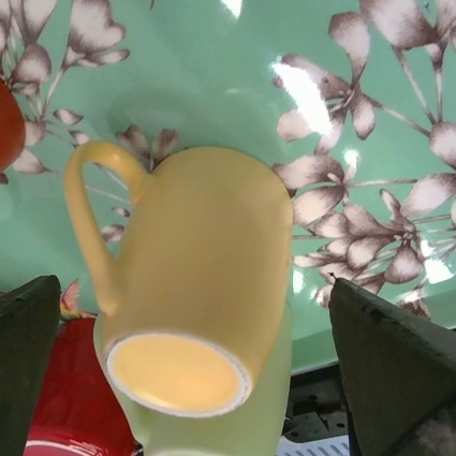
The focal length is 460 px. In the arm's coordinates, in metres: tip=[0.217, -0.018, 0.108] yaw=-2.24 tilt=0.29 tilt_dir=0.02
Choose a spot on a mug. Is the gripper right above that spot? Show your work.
Mug: pixel (191, 284)
Where the gripper would land: (222, 177)
Offset right in the picture ≈ -0.002 m
Offset up in the picture ≈ -0.013 m
Picture right, in the arm's axes = (cos(yaw), sin(yaw)) = (cos(-2.24), sin(-2.24)) = (-0.620, -0.784)
Picture up, in the arm's axes = (-sin(yaw), cos(yaw)) = (0.784, -0.620)
Move = offset right × picture right + offset up × picture up = -0.002 × (-0.620, -0.784) + (-0.013) × (0.784, -0.620) = (-0.009, 0.010) m
Goal = tip + move = (0.217, -0.018) + (-0.009, 0.010) = (0.208, -0.008) m
Distance to move = √((-0.009)² + 0.010²) = 0.013 m
Lined up (within 0.02 m)? 0.013 < 0.02, so yes
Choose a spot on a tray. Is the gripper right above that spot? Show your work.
Tray: pixel (412, 142)
Where the gripper would land: (222, 177)
Offset right in the picture ≈ 0.082 m
Offset up in the picture ≈ 0.011 m
Picture right, in the arm's axes = (cos(yaw), sin(yaw)) = (cos(-2.24), sin(-2.24)) = (-0.620, -0.784)
Picture up, in the arm's axes = (-sin(yaw), cos(yaw)) = (0.784, -0.620)
Move = offset right × picture right + offset up × picture up = 0.082 × (-0.620, -0.784) + 0.011 × (0.784, -0.620) = (-0.042, -0.071) m
Goal = tip + move = (0.217, -0.018) + (-0.042, -0.071) = (0.175, -0.089) m
Distance to move = √((-0.042)² + (-0.071)²) = 0.082 m
Lined up (within 0.02 m)? 0.082 ≥ 0.02, so no
